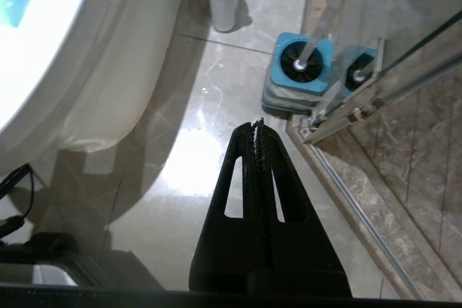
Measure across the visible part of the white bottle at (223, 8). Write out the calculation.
Actual span ~ 5.5 cm
Opposite edges: (210, 8), (236, 8)
Span in the image = 236 - 210 = 26 px
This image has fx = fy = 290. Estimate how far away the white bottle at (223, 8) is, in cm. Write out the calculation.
Distance = focal length * actual span / span in the image = 290 * 5.5 / 26 = 61.3 cm
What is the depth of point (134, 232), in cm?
62.6
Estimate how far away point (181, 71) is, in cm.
67.7
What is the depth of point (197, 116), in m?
0.665
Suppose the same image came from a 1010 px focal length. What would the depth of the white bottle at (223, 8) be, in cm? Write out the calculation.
Distance = focal length * actual span / span in the image = 1010 * 5.5 / 26 = 213.7 cm
